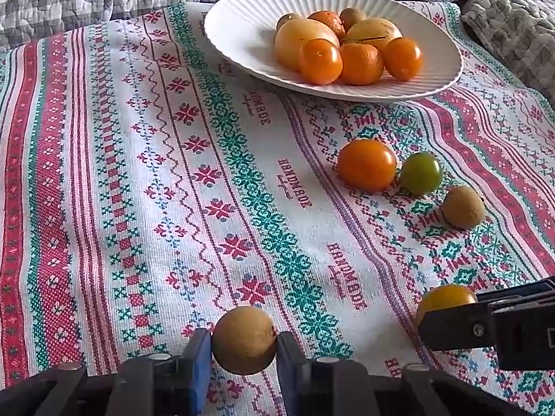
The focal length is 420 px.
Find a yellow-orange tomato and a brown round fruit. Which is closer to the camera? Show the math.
Yellow-orange tomato: at (367, 164), depth ≈ 23.1 cm
Brown round fruit: at (244, 349), depth ≈ 14.6 cm
Depths: 14.6 < 23.1
Answer: brown round fruit
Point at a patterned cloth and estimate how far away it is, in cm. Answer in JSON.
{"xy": [89, 191], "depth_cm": 22.8}
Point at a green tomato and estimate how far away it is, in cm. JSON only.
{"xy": [420, 174], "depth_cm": 23.2}
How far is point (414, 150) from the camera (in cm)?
27.0
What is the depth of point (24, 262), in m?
0.204
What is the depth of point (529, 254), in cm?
21.5
